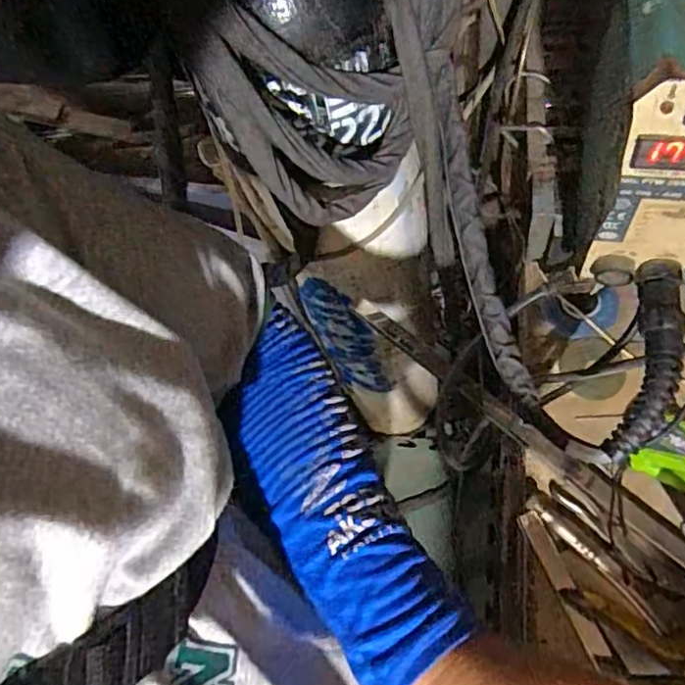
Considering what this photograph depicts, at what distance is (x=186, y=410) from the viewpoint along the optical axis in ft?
0.865

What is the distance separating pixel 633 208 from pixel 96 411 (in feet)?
1.187

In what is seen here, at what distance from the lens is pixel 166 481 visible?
237 millimetres

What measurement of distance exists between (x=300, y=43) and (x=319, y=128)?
85 mm

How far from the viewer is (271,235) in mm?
700

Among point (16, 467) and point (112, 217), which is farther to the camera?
point (112, 217)

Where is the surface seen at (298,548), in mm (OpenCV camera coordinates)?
(-22, 108, 344)

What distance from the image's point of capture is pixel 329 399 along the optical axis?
1.238ft

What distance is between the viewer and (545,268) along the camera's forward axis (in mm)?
617

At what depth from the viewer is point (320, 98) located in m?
0.473

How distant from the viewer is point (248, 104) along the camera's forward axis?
0.418m

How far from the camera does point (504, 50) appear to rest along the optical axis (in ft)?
1.999

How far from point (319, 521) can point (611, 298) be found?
18.65 inches

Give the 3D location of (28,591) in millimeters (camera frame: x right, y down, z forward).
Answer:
(-87, 68, 187)

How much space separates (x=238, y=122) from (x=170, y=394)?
0.880ft

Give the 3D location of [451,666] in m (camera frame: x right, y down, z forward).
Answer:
(0.049, 0.141, 0.283)

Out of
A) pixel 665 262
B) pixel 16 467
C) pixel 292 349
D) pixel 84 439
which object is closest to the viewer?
pixel 16 467

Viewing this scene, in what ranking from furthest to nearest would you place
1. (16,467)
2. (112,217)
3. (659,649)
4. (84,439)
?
(659,649) > (112,217) > (84,439) > (16,467)

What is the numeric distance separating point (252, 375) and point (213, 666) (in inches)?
6.02

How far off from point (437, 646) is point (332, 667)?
0.283ft

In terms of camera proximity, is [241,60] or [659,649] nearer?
[241,60]

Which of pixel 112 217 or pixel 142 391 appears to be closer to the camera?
pixel 142 391

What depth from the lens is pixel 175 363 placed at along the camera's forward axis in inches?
10.92
